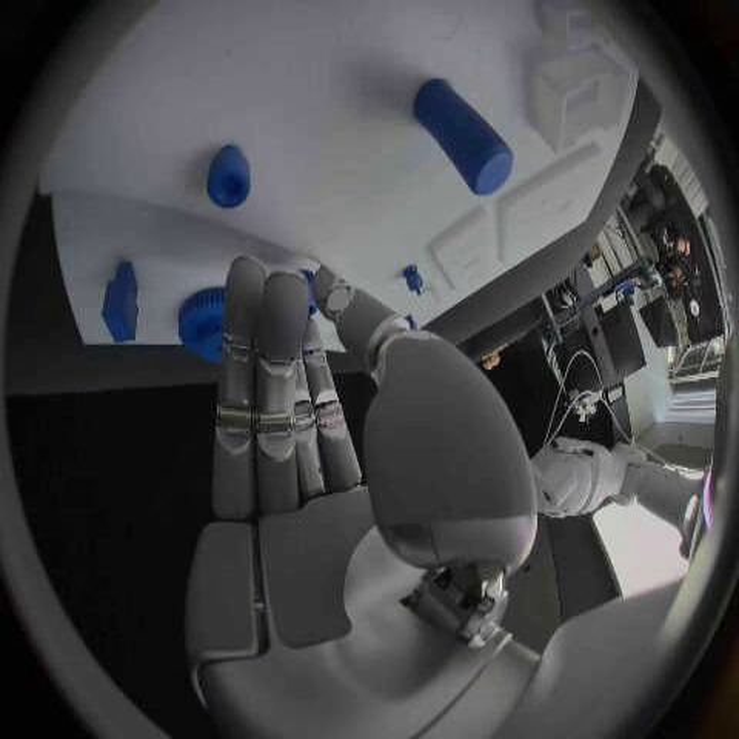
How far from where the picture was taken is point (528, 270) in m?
0.274

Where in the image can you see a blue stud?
[228, 176]

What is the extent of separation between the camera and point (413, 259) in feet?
0.520

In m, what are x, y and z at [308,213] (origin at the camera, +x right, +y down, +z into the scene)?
(-0.028, -0.064, 0.092)

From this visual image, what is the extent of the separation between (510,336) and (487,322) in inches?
29.95

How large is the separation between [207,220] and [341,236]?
7.4cm

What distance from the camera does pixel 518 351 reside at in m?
2.363

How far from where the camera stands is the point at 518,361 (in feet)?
7.739

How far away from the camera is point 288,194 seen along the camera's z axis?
3.10 inches

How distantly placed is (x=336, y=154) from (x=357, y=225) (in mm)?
43

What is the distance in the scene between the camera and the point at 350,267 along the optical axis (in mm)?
143

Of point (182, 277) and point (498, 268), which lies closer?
point (182, 277)

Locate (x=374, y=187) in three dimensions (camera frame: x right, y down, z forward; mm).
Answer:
(6, -75, 91)

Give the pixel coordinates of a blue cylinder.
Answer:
[462,137]

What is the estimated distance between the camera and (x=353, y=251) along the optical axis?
0.424 feet

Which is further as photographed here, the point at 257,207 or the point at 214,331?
the point at 214,331

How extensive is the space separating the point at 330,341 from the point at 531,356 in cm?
309.8

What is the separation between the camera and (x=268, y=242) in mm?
98

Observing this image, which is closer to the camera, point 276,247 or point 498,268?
point 276,247
